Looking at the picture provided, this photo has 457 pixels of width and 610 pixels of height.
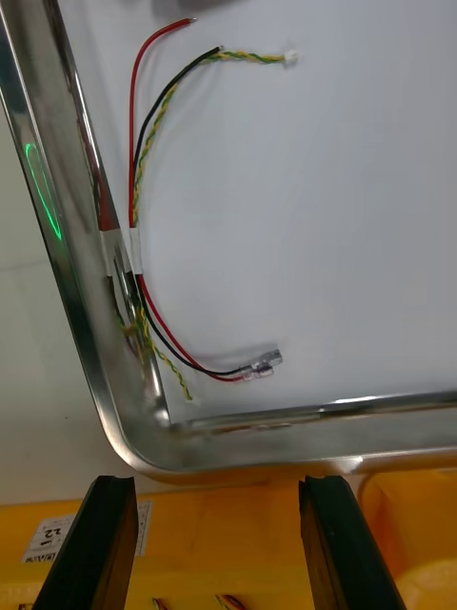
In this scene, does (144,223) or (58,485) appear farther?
(58,485)

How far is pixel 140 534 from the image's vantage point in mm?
211

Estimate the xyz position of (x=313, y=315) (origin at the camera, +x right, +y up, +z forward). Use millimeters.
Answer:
(48, -6, 195)

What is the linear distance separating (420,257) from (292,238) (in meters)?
0.062

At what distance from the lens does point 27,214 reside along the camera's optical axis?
0.198 m

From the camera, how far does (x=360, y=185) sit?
0.570 ft

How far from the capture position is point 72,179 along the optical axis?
170mm

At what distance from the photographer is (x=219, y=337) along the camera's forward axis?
20.4 centimetres

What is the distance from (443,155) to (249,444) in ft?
0.553

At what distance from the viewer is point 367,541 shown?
0.262 ft

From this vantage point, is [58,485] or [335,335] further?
[58,485]

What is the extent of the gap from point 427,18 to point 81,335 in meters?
0.201

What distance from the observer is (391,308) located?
18.9 cm

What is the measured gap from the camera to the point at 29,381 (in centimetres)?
23.1

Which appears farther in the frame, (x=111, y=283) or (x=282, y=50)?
(x=111, y=283)

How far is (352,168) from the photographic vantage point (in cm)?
17.2

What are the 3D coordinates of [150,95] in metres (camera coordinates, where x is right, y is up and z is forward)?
(-0.032, 0.096, 0.171)

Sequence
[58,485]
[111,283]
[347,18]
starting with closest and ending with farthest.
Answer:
1. [347,18]
2. [111,283]
3. [58,485]

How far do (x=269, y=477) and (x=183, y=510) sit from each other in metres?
0.064

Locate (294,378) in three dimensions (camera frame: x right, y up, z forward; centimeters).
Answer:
(4.1, -4.1, 20.6)

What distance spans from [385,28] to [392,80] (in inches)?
0.79

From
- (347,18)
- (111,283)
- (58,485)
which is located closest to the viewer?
(347,18)

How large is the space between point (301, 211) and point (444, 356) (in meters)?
0.107
